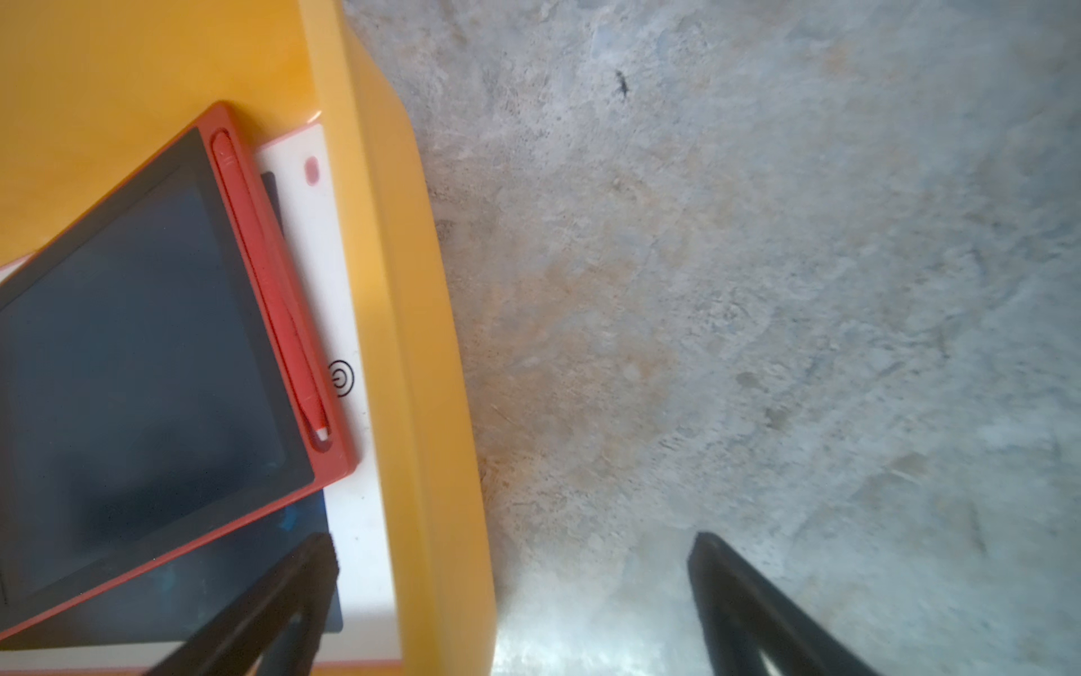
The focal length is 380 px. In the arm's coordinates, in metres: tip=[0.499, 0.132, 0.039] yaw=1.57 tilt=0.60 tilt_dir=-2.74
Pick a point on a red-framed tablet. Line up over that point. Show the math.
Red-framed tablet: at (174, 421)
Where the gripper would land: (551, 503)
Error right in the picture ≈ -0.150 m
Error up in the picture ≈ 0.023 m
Picture right, in the arm's axes = (cos(yaw), sin(yaw)) = (cos(1.57), sin(1.57)) = (0.001, 1.000)
Picture up, in the arm's axes = (-sin(yaw), cos(yaw)) = (-1.000, 0.001)
Move = error right × picture right + error up × picture up = -0.150 × (0.001, 1.000) + 0.023 × (-1.000, 0.001) = (-0.023, -0.150) m
Goal = tip + move = (0.499, 0.132) + (-0.023, -0.150) = (0.476, -0.018) m
Length of the move = √((-0.023)² + (-0.150)²) = 0.152 m
Lined up already (within 0.02 m)? 0.152 ≥ 0.02, so no
